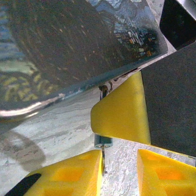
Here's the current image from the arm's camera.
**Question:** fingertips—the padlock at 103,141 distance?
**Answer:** about 17 mm

